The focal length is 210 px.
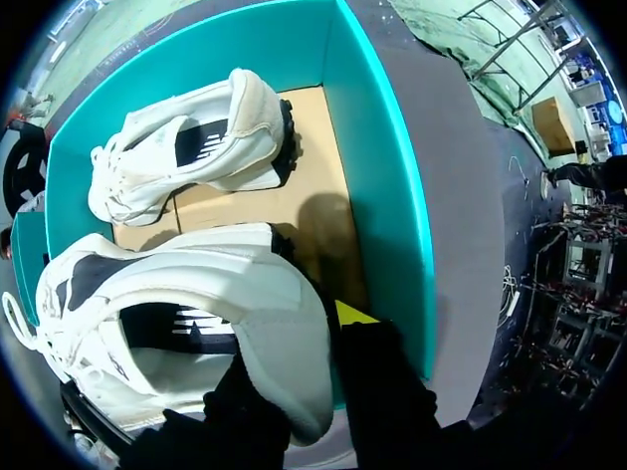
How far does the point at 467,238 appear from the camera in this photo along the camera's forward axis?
249 mm

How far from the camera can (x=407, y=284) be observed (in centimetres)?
12.4

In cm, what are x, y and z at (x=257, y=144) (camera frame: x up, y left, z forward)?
(6.5, 4.1, 13.9)

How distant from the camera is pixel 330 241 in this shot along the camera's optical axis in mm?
233

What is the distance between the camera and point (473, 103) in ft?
0.756

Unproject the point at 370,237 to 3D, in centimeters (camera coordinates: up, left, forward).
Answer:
(-0.2, -5.2, 18.6)

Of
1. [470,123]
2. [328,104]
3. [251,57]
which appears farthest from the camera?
[470,123]

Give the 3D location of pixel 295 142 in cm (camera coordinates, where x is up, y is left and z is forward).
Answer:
(9.7, 2.0, 20.9)

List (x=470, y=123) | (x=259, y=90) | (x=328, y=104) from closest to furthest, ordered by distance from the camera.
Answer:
1. (x=259, y=90)
2. (x=328, y=104)
3. (x=470, y=123)

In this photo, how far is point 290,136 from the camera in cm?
17.1

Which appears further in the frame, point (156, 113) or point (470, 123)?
point (470, 123)

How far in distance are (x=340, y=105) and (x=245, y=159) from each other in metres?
0.101

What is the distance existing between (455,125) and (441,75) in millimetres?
99

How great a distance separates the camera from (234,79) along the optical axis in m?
0.096

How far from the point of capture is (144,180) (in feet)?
0.385

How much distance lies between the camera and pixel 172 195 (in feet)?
0.718

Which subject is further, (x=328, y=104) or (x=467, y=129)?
(x=467, y=129)

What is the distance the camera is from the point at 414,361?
0.399 feet

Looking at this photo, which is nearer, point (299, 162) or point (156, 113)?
point (156, 113)

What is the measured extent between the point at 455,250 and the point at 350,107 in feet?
0.777

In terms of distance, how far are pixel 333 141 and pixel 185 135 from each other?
165 mm

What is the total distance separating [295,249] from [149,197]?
0.532 ft

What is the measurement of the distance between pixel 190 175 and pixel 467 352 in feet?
1.597
